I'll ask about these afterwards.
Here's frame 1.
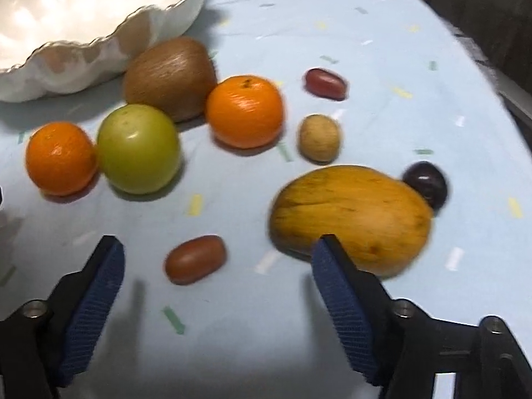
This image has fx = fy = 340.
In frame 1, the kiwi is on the left.
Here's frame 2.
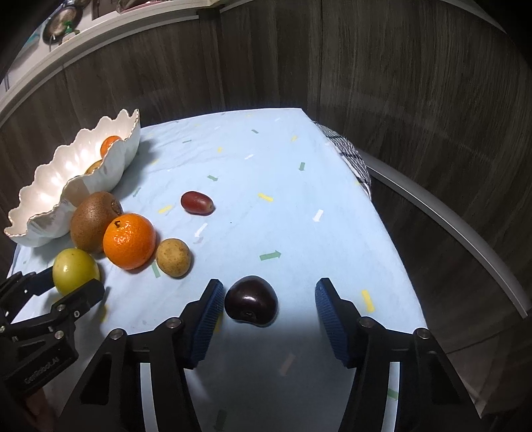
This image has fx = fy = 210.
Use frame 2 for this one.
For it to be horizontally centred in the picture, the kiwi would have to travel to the right.
